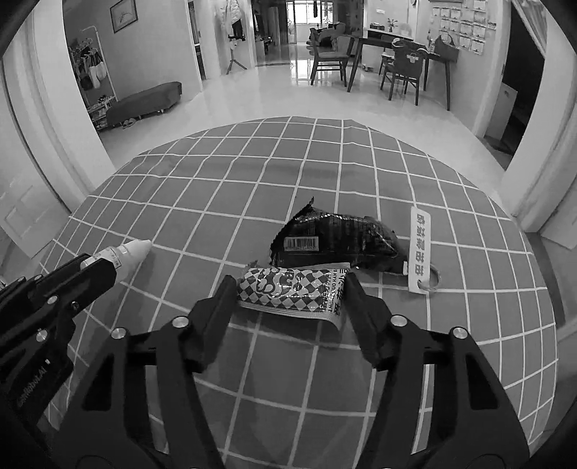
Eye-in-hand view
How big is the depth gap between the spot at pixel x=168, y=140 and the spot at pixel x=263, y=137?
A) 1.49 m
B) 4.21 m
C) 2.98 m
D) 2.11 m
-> A
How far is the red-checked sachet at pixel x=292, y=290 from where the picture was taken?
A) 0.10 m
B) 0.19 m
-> A
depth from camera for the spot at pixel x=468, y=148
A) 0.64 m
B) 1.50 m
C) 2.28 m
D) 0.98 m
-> B
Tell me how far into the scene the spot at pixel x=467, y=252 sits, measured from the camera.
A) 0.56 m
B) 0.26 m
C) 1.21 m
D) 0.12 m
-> D
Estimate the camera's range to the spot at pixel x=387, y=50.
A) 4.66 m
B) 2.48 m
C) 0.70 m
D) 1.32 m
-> B
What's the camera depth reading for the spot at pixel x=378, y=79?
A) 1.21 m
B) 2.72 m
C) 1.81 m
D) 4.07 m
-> B
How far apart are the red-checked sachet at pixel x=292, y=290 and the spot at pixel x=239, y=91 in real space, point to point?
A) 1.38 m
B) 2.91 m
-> B
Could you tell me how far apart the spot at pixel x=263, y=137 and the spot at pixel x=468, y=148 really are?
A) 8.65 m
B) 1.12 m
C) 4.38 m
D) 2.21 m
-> D
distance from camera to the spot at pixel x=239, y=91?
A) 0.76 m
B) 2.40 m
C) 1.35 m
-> B
